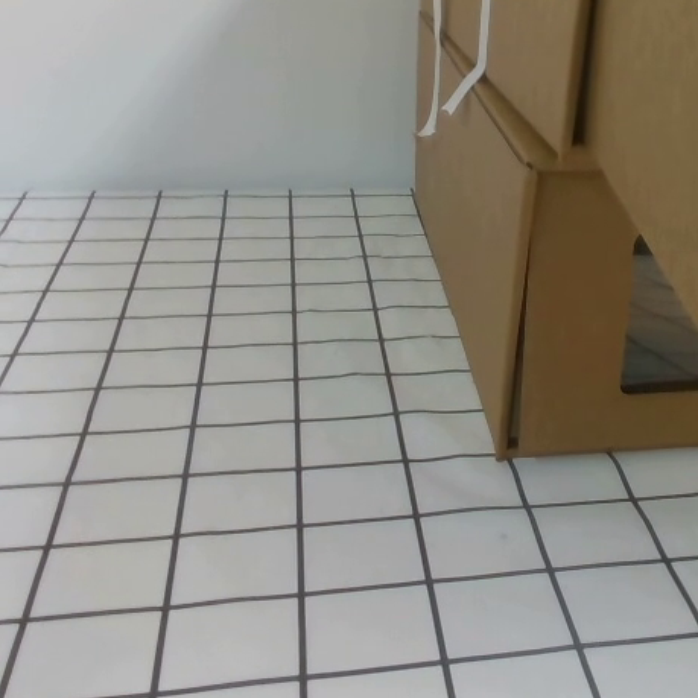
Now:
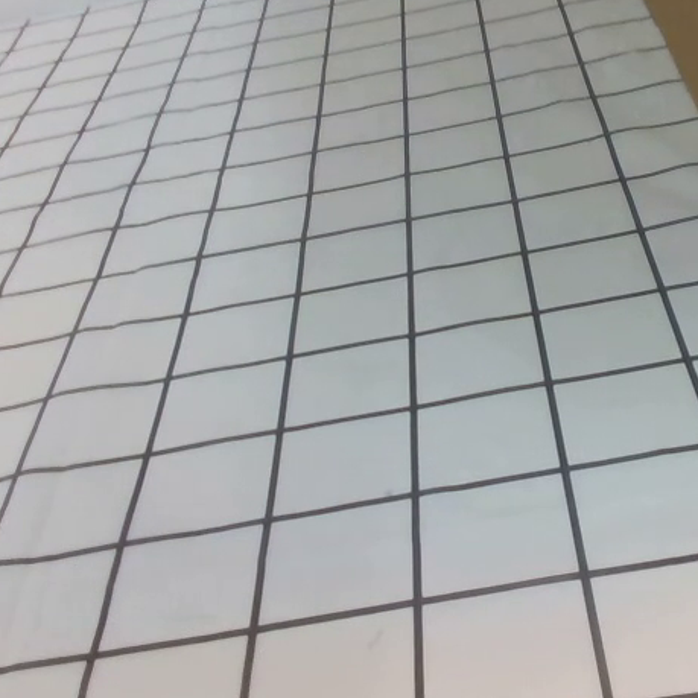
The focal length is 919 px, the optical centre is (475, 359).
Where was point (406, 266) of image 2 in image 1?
[174, 528]
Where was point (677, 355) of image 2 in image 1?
[436, 656]
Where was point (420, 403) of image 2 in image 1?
[161, 690]
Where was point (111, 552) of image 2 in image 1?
out of view
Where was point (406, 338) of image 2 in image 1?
[160, 611]
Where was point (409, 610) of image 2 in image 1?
out of view
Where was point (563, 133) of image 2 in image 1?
[355, 405]
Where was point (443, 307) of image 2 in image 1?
[205, 580]
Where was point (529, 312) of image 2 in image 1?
[295, 593]
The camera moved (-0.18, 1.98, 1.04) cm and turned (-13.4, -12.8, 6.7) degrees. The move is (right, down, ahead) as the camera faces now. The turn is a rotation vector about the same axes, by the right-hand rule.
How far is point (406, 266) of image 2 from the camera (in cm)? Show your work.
Match in image 1: (174, 528)
Lens distortion: small
With the camera's turn undone = (174, 528) rotated by (13.4, 12.8, -6.7) degrees = (401, 328)
Disparity in y = 328 − 266 = 62 px
Pixels from centre = 328 − 359 = -31 px
Depth = (focal length × move down − pixels from centre × move ahead) ÷ disparity = (919 × 1.98 − (-31) × 1.04) ÷ 62 = (1819.62 − (-32.24)) ÷ 62 = 1851.86 ÷ 62 = 29.9 cm
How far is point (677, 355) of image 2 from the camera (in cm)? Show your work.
Match in image 1: (436, 656)
Lens distortion: small
With the camera's turn undone = (436, 656) rotated by (13.4, 12.8, -6.7) degrees = (663, 425)
Disparity in y = 425 − 355 = 70 px
Pixels from centre = 425 − 359 = 66 px
Depth = (focal length × move down − pixels from centre × move ahead) ÷ disparity = (919 × 1.98 − 66 × 1.04) ÷ 70 = (1819.62 − 68.64) ÷ 70 = 1750.98 ÷ 70 = 25.0 cm
